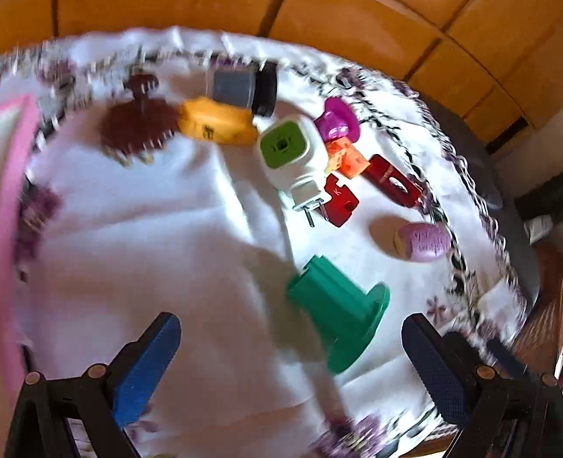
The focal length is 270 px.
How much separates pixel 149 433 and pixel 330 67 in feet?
1.588

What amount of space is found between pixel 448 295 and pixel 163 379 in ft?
0.883

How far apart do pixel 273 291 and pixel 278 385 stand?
62 millimetres

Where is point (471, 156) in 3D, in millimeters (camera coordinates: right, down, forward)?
(422, -167, 465)

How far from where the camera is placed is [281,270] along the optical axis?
0.183 meters

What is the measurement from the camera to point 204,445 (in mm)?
108

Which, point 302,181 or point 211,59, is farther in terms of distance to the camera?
point 211,59

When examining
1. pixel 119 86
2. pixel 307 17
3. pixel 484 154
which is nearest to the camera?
pixel 119 86

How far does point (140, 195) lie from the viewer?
0.552ft

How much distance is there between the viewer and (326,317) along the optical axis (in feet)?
0.517

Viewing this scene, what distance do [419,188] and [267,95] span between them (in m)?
0.217

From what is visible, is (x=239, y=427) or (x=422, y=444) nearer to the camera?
(x=239, y=427)

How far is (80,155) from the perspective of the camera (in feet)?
0.531

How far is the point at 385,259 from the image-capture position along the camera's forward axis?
0.742 feet

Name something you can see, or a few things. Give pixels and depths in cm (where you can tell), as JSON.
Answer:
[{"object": "pink-rimmed tray", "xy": [12, 194]}, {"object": "white-and-green plug adapter", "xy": [293, 155], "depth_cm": 18.9}, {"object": "green flanged peg", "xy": [338, 311], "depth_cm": 15.1}]

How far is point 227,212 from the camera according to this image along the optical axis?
188mm

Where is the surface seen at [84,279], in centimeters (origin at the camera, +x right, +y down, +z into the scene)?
(-12.3, 3.0, 12.9)

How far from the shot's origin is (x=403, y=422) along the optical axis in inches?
6.04
